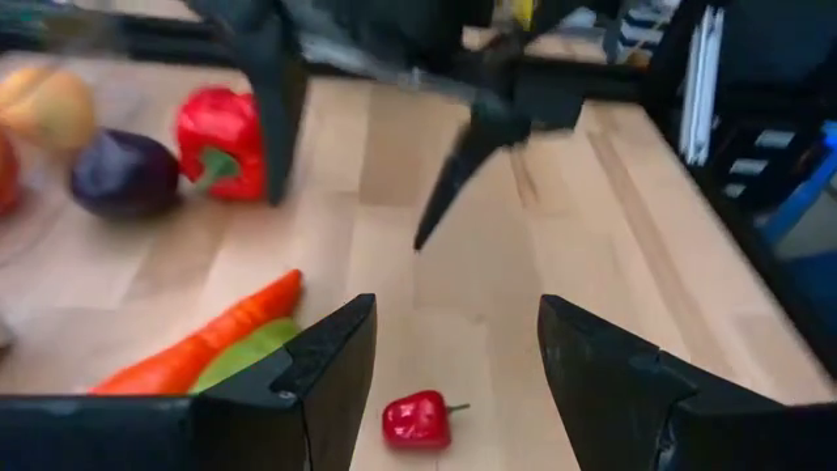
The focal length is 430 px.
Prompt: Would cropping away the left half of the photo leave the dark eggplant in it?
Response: No

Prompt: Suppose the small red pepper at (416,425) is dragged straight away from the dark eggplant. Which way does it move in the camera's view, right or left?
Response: Right

